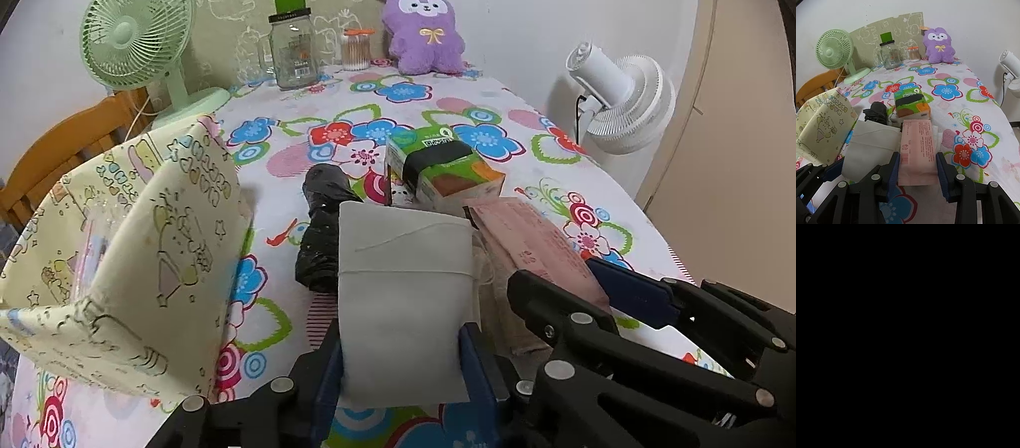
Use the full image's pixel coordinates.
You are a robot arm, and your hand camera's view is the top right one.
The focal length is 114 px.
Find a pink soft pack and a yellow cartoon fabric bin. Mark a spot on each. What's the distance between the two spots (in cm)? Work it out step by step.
Pink soft pack: at (917, 148), depth: about 12.3 cm
Yellow cartoon fabric bin: at (820, 127), depth: about 15.2 cm
Difference in the image plane: about 17.8 cm
Depth difference = 15.2 - 12.3 = 2.9 cm
Distance = sqrt(difference in the image plane^2 + depth difference^2) = sqrt(17.8^2 + 2.9^2) = 18.0 cm
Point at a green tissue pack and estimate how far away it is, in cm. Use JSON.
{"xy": [912, 103], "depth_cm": 18.7}
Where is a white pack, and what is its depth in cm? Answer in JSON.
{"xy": [872, 144], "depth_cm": 13.9}
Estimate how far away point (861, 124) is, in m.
0.147
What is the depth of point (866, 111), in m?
0.199
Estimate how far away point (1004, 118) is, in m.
0.194
